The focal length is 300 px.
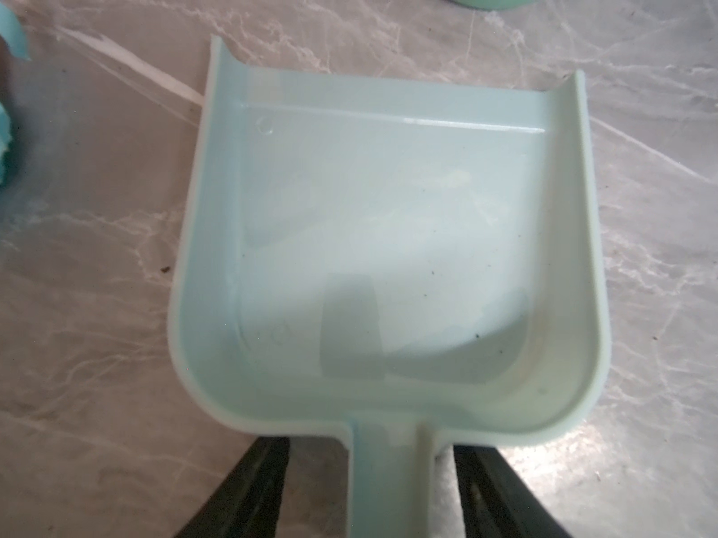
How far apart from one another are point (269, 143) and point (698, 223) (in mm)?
166

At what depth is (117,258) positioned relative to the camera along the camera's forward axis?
0.351 ft

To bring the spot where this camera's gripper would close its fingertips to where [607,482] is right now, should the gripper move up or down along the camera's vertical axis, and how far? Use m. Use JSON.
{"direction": "down", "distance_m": 0.020}

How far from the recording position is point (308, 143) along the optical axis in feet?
0.36

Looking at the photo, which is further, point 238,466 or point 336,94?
point 336,94

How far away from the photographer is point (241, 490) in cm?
6.7

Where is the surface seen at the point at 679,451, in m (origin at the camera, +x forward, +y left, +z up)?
(0.103, -0.114, -0.060)

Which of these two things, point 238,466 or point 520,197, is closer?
point 238,466

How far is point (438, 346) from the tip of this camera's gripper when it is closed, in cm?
3.5

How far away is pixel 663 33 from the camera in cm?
11.8

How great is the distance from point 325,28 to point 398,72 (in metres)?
0.03

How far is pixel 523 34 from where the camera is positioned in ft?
0.38

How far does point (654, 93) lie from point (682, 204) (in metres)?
0.04

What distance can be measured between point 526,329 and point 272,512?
9.3 centimetres

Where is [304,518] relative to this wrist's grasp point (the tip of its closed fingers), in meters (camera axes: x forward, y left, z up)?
(0.005, 0.021, -0.026)

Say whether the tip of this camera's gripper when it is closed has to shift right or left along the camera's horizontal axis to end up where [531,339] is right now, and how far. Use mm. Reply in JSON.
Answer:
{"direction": "right", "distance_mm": 56}

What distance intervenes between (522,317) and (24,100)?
0.626ft

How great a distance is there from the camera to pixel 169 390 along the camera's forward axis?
103 millimetres

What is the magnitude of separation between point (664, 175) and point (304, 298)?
145mm

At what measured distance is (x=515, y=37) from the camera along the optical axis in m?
0.12

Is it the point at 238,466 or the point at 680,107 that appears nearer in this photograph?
the point at 238,466

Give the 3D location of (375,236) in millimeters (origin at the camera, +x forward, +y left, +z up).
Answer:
(107, -6, 11)

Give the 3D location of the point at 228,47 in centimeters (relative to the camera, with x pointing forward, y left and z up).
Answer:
(11.4, 4.9, 7.8)

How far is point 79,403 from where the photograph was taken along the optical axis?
0.10 meters

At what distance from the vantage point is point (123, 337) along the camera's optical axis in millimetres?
105
